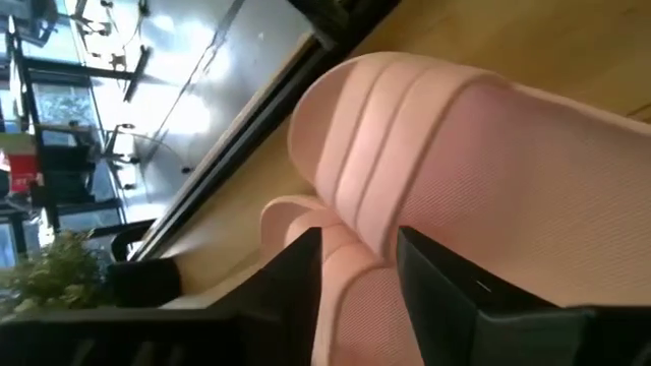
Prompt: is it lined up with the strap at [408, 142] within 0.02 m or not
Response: No

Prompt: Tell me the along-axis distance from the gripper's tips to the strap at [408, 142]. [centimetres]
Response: 5.9

